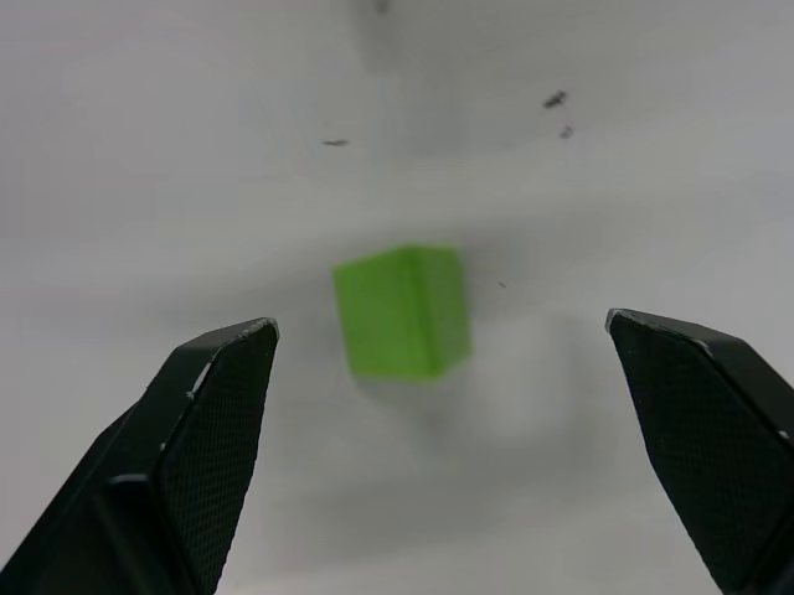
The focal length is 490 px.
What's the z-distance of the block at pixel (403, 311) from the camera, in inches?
4.9
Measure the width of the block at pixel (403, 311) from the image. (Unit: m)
0.033
